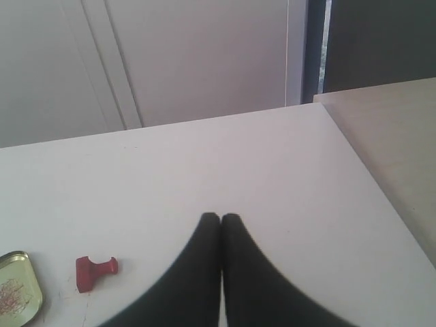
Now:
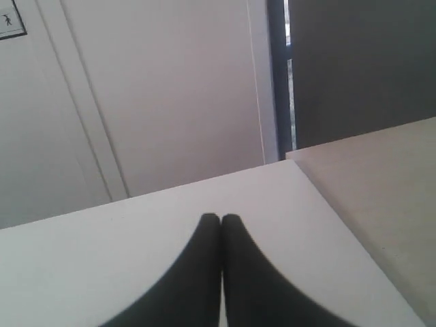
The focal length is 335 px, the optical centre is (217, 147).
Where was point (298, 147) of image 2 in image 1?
[325, 91]
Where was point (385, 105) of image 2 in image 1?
[431, 52]
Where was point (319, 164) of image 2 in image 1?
[349, 111]
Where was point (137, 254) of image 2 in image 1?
[147, 187]
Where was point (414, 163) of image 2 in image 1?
out of view
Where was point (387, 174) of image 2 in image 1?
[425, 130]
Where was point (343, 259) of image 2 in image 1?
[368, 217]
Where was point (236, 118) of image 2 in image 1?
[262, 52]
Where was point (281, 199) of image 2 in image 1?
[304, 145]
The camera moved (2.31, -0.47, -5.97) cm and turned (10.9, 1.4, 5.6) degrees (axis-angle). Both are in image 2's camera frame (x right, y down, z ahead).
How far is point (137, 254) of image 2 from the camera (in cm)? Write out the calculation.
Same point in image 1: (147, 187)
Lens distortion: small
Without the rotation = (147, 187) rotated by (-10.9, -1.4, -5.6) degrees = (143, 262)
Disparity in y = 262 - 254 = 8 px, too small to triangulate
Estimated depth ≈ 63.2 cm
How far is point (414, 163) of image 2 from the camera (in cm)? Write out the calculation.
Same point in image 1: out of view, so can't triangulate
Estimated depth ≈ 74.7 cm
